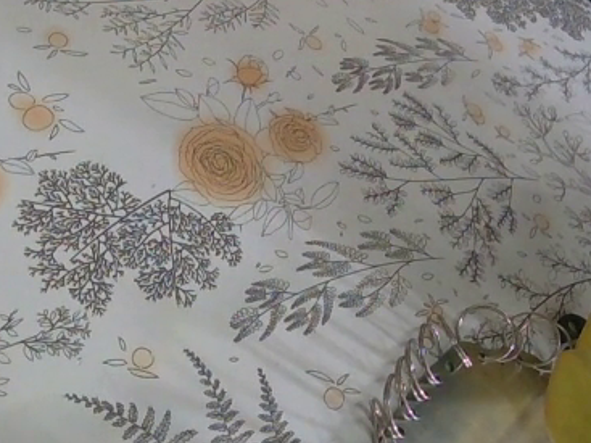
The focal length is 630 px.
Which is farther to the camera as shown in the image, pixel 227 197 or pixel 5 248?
pixel 227 197

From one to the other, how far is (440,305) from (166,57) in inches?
6.44

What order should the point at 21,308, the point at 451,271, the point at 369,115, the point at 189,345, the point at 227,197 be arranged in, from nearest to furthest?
the point at 21,308
the point at 189,345
the point at 227,197
the point at 451,271
the point at 369,115

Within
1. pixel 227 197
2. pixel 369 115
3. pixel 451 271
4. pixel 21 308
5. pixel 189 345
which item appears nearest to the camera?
pixel 21 308

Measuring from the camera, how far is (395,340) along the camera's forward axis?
0.266 m

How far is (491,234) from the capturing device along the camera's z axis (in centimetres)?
31.8

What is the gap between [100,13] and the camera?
0.895 ft

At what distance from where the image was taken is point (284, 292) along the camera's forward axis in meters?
0.252

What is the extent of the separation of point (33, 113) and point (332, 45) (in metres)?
0.164

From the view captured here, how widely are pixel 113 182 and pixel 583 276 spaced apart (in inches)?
9.29

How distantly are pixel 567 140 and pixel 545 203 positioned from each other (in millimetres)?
58

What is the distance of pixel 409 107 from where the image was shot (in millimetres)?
335

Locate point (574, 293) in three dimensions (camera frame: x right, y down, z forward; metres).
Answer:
(0.133, 0.034, 0.324)

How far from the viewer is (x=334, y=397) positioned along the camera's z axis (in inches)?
9.56

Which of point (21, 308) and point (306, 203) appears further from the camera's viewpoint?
point (306, 203)

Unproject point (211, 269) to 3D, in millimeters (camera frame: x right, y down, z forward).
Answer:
(-33, 18, 242)

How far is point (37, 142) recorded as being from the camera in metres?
0.232

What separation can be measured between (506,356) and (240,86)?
16.7 cm

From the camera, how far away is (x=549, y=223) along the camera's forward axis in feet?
1.116

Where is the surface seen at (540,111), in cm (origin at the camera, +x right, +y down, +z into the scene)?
(14.3, -6.5, 38.2)

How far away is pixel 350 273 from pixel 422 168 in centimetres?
7.8

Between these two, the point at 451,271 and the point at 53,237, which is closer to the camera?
the point at 53,237

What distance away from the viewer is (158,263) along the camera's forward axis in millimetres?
234
